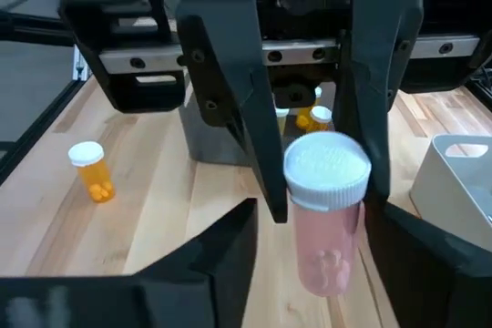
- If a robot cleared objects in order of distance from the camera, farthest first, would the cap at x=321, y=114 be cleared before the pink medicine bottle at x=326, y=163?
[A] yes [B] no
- A
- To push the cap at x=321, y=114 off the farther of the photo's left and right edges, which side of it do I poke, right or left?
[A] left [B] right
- B
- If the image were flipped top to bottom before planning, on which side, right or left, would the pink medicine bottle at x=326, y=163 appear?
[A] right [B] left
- A
